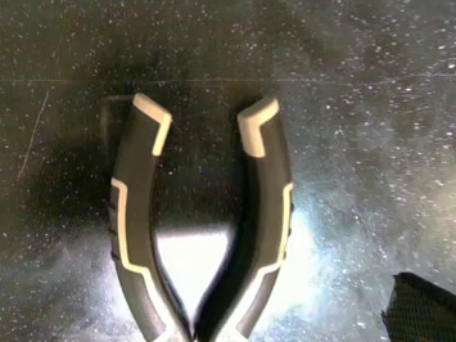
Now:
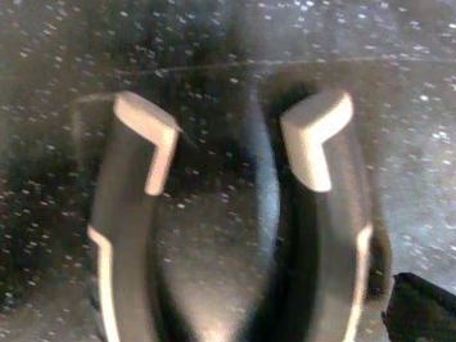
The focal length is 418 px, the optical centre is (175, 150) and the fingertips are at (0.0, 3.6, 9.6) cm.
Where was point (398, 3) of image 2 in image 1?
[309, 47]
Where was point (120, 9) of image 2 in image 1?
[137, 42]
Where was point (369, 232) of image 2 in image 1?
[291, 186]
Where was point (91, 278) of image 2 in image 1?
[110, 215]
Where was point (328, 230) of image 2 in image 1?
[264, 183]
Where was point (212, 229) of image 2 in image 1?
[191, 190]
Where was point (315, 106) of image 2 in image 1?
[257, 105]
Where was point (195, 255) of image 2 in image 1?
[179, 209]
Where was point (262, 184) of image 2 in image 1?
[225, 160]
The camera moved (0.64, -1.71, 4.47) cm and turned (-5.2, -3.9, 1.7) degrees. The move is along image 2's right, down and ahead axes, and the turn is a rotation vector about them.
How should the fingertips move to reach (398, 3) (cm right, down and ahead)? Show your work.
In image 1: (309, 47)
Lens distortion: small
Without the rotation = (309, 47) rotated by (5.2, 3.9, -1.7) degrees = (342, -2)
Parallax in x = 342 − 398 = -56 px
Pixels from centre = 342 − 175 = 167 px
Depth = (focal length × move right − pixels from centre × move ahead) ÷ parallax = (418 × 0.64 − 167 × 4.47) ÷ (-56) = (267.52 − 746.49) ÷ (-56) = -478.97 ÷ (-56) = 8.6 cm
Right of the camera = (x − centre x) × depth ÷ focal length = (398 − 175) × 8.6 ÷ 418 = 4.6 cm
Down from the camera = (y − centre y) × depth ÷ focal length = (3 − 150) × 8.6 ÷ 418 = -3.0 cm
From the fingertips = (right, down, depth) − fingertips = (4.6, -3.0, 8.6) − (0.0, 3.6, 9.6) = (4.6, -6.6, -1.0) cm
Is that point where the fingertips would close? no
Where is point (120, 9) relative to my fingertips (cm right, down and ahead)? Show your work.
In image 1: (137, 42)
Lens distortion: small
Without the rotation = (137, 42) rotated by (5.2, 3.9, -1.7) degrees = (161, 2)
Parallax in x = 161 − 120 = 41 px
Pixels from centre = 161 − 175 = -14 px
Depth = (focal length × move right − pixels from centre × move ahead) ÷ parallax = (418 × 0.64 − (-14) × 4.47) ÷ 41 = (267.52 − (-62.58)) ÷ 41 = 330.1 ÷ 41 = 8.1 cm
Right of the camera = (x − centre x) × depth ÷ focal length = (120 − 175) × 8.1 ÷ 418 = -1.1 cm
Down from the camera = (y − centre y) × depth ÷ focal length = (9 − 150) × 8.1 ÷ 418 = -2.7 cm
From the fingertips = (right, down, depth) − fingertips = (-1.1, -2.7, 8.1) − (0.0, 3.6, 9.6) = (-1.1, -6.3, -1.5) cm
Is that point where the fingertips would close? no
